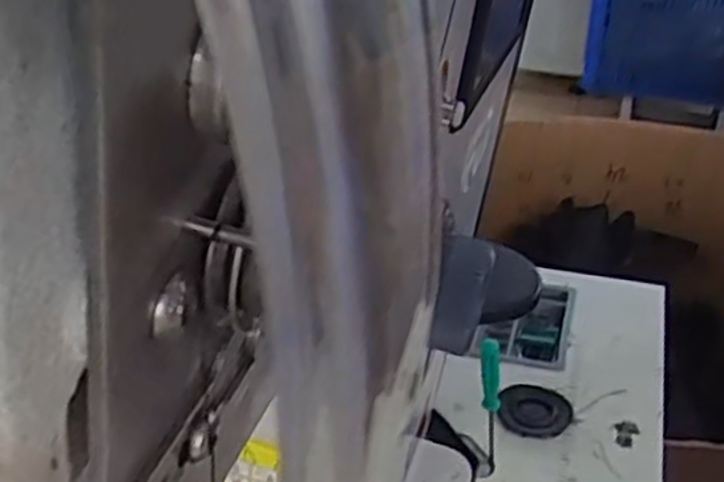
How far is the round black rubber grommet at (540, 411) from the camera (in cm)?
61.9
